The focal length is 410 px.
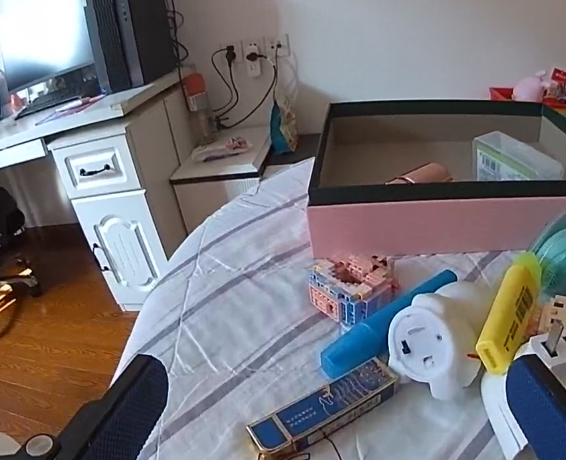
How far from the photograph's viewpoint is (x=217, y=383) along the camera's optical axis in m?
0.223

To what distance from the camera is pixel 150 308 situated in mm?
296

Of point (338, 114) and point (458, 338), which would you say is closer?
point (458, 338)

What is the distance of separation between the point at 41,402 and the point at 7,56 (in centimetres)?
136.0

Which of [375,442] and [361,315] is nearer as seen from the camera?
[375,442]

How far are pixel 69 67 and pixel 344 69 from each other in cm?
105.6

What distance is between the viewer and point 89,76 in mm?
1401

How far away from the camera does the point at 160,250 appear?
48.71 inches

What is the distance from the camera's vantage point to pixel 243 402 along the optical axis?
21.0 cm

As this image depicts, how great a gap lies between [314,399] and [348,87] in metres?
1.383

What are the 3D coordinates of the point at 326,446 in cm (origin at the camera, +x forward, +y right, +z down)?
(17.9, 1.9, 10.5)

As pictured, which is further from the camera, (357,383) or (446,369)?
(357,383)

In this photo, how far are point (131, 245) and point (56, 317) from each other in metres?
0.576

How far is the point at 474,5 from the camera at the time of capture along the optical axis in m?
1.174

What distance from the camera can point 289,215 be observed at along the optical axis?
374 millimetres

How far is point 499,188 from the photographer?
0.264 meters

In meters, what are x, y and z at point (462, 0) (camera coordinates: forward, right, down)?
(1.177, 0.605, -0.818)
